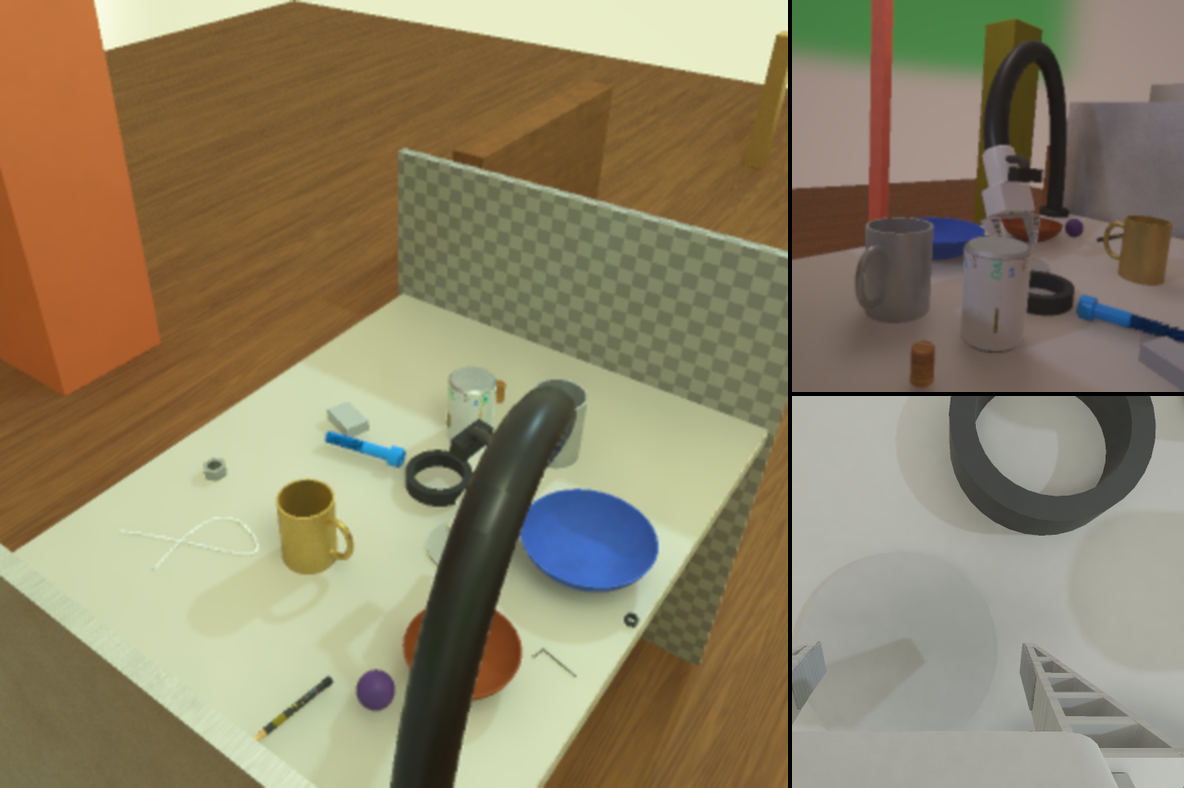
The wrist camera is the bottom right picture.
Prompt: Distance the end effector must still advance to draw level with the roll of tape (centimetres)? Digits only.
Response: 4.6

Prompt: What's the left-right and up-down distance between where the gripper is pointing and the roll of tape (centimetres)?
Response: right 5.4 / up 4.6

